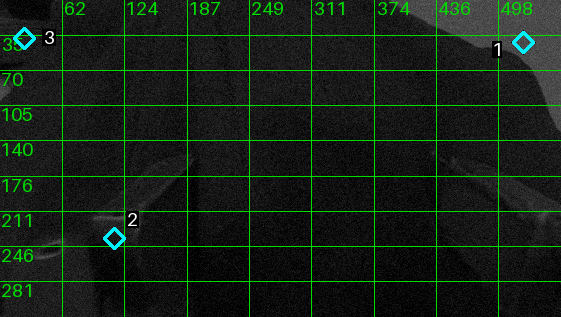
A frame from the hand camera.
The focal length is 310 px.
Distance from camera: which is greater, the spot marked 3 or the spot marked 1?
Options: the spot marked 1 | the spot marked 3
the spot marked 3
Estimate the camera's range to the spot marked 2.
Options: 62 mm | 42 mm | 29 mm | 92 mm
62 mm
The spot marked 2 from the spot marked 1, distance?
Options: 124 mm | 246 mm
246 mm
